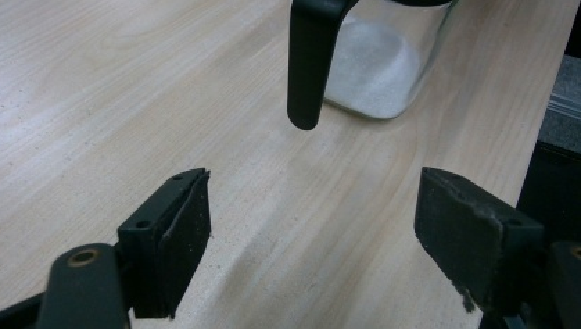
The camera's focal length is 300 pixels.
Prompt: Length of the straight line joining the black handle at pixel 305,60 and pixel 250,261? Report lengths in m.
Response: 0.084 metres

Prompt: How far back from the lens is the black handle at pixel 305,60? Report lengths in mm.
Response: 113 millimetres

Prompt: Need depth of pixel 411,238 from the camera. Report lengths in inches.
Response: 5.2 inches

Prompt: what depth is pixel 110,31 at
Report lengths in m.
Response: 0.210 metres

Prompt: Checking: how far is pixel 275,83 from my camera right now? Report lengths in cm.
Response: 18.2 centimetres

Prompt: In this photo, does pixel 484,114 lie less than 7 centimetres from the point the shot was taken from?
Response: no

